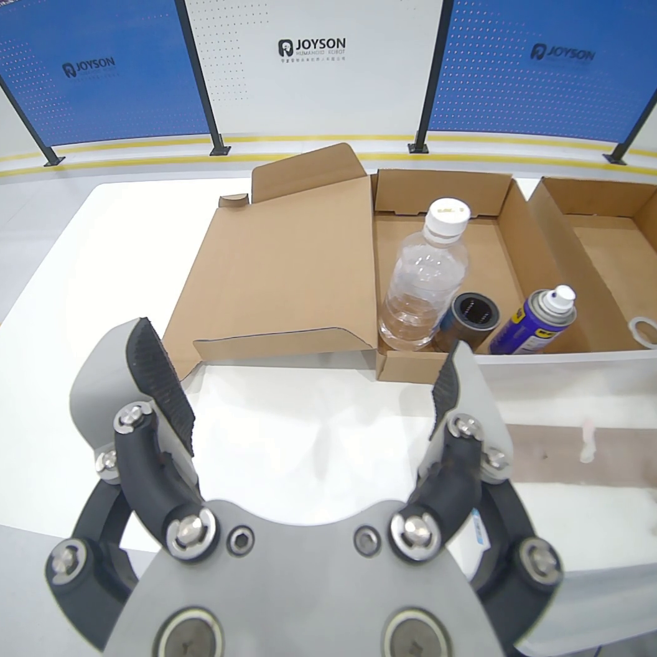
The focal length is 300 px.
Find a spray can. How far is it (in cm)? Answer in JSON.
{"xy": [546, 313], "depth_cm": 27.1}
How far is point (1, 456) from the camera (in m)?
0.32
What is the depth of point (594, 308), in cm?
34.3
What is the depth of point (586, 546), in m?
0.25
